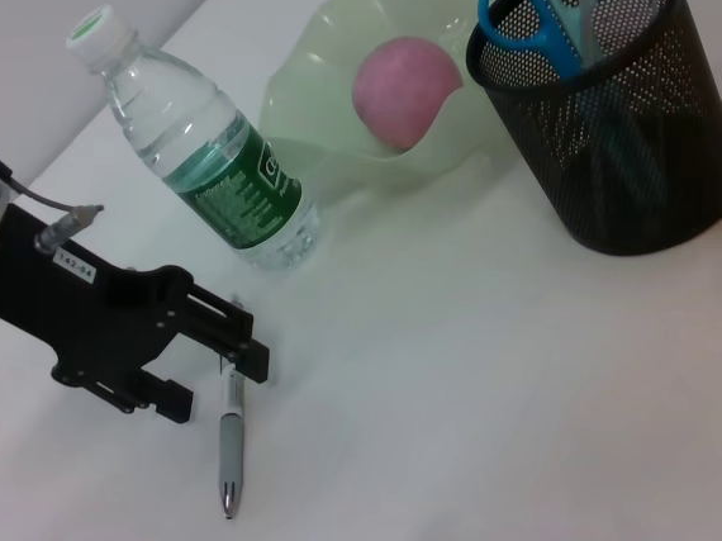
### Width of the bottle please. Use cm. Leave out the unit.
5.8

### How far does the bottle extend at its longest? Use cm. Leave out the unit.
18.0

### If I drew a straight line from the silver pen located at (231, 465) to the bottle located at (185, 129), how long would it be? Use cm. Leave out the unit.
17.5

